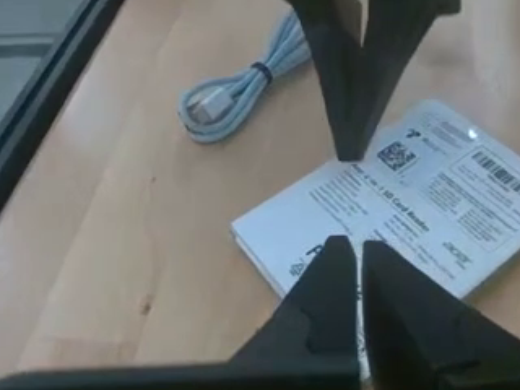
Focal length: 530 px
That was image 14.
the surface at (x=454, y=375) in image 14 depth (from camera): 2.3 in.
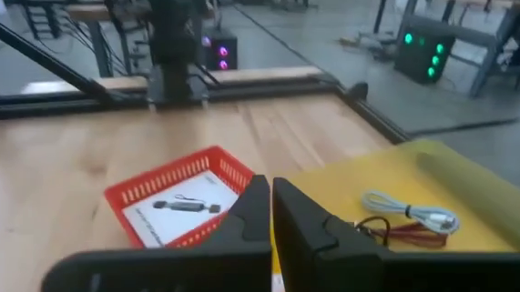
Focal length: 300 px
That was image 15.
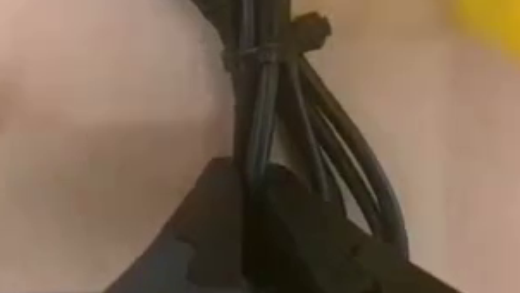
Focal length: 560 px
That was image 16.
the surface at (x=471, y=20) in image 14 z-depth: 11.9 in.
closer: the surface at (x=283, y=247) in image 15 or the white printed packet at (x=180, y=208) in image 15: The surface at (x=283, y=247) in image 15.
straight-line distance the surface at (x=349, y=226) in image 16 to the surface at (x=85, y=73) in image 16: 1.9 in.
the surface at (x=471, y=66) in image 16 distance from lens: 4.3 in.
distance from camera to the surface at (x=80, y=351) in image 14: 8.6 in.
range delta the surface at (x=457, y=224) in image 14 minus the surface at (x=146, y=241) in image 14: -1.8 in.
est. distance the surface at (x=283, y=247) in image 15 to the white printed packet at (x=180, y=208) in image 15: 10.8 in.
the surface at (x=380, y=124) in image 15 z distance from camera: 22.8 in.
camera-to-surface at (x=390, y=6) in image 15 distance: 171.4 in.
